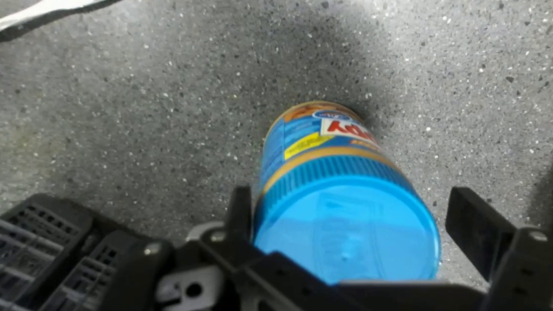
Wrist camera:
**Question:** Is there a blue jar in this image?
**Answer:** yes

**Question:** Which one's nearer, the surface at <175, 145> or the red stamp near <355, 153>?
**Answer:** red stamp not found

